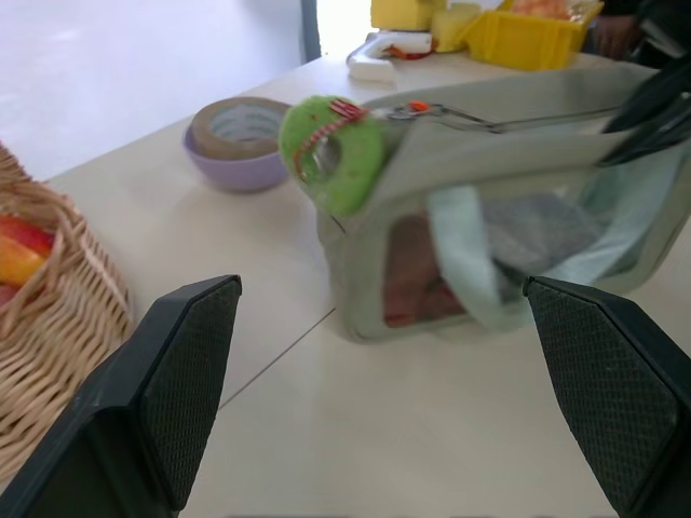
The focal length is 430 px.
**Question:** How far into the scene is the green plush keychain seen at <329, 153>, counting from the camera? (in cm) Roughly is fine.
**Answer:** 24 cm

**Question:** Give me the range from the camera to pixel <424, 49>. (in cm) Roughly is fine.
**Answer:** 69 cm

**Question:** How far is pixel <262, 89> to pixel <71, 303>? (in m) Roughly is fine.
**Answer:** 0.50 m

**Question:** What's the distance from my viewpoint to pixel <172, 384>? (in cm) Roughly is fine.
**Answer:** 7 cm

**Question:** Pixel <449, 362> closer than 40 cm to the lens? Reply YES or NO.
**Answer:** YES

